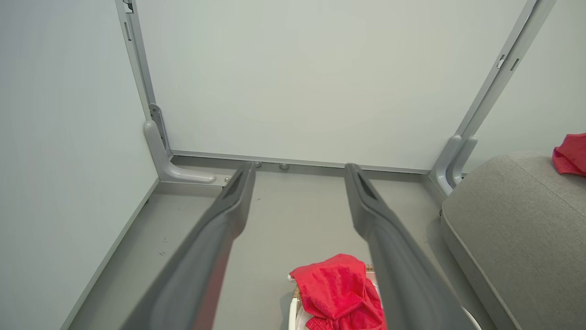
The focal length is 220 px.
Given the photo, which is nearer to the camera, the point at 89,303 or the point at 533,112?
the point at 89,303

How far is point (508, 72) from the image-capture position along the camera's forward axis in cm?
64.3

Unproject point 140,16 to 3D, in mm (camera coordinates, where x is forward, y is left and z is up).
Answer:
(534, 387, 400)

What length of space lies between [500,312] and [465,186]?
0.294 metres

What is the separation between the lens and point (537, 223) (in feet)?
1.310

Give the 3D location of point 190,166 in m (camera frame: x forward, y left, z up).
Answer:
(0.850, 0.396, 0.032)

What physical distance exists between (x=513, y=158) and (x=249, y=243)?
0.691 m

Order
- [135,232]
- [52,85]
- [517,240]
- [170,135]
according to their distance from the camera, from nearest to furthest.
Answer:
[52,85] < [517,240] < [135,232] < [170,135]

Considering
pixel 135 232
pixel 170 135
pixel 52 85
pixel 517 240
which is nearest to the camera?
pixel 52 85

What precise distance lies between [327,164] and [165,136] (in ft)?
1.893

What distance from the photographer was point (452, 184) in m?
0.830

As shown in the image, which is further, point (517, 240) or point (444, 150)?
point (444, 150)

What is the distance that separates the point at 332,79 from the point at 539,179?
53.4 cm

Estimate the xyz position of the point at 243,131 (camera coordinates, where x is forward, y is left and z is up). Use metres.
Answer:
(0.745, 0.168, 0.145)

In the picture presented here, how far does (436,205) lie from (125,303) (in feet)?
3.283

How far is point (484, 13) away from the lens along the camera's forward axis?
546 mm

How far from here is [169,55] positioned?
59.5 centimetres

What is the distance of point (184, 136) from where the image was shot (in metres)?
0.749

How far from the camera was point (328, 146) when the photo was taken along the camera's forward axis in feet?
2.595

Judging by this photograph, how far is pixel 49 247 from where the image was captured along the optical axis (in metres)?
0.322

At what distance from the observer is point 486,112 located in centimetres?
72.1

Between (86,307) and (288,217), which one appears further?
(288,217)

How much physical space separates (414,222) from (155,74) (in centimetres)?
94.0
